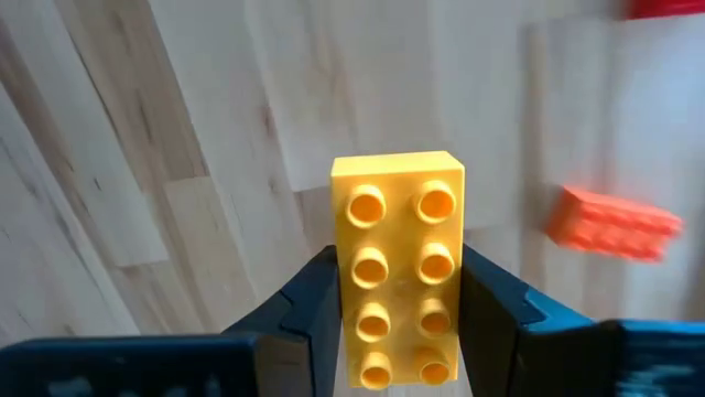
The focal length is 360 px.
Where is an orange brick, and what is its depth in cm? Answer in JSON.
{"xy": [600, 224], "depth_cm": 20.5}
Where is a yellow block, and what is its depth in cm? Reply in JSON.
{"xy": [398, 191], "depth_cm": 8.5}
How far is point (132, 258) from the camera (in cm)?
22.7
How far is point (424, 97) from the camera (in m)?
0.195
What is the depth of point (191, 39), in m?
0.179
